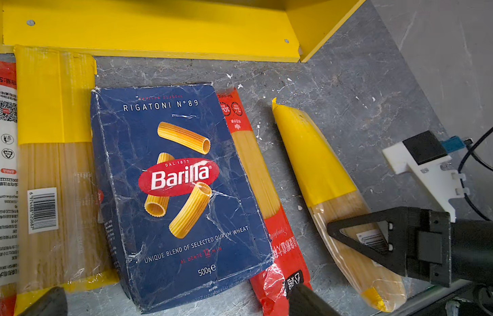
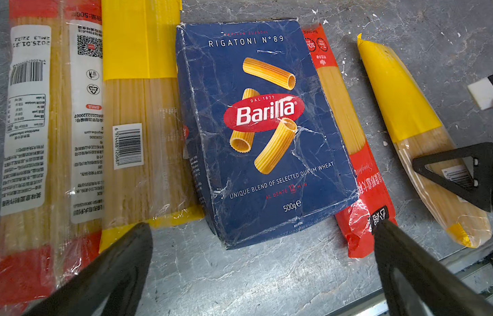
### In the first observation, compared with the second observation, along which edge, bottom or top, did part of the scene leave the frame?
bottom

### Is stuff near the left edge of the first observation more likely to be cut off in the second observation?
no

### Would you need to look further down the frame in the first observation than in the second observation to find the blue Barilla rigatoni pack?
yes

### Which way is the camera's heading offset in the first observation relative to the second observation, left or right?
right

